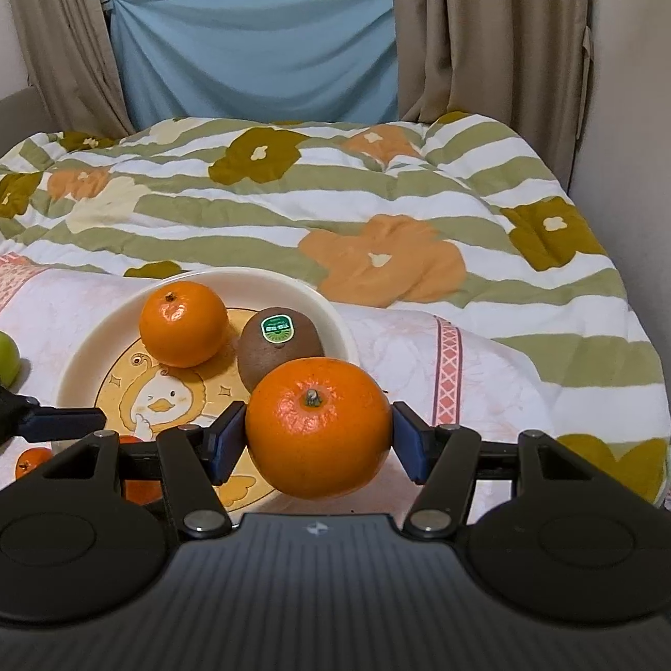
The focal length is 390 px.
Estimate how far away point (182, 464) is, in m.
0.078
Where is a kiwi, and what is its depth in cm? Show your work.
Location: (277, 336)
Edges: (237, 361), (312, 323)
Apparent span = sqrt((312 - 237)**2 + (361 - 323)**2) = 84 px
True span ~ 5.1 cm
Depth = focal length * true span / apparent span = 390 * 5.1 / 84 = 23.7 cm
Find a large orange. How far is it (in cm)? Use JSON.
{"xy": [317, 422], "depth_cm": 11.7}
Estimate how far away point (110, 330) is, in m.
0.262
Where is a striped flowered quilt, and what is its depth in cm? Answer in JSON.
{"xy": [446, 218], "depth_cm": 65.9}
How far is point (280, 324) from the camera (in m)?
0.228
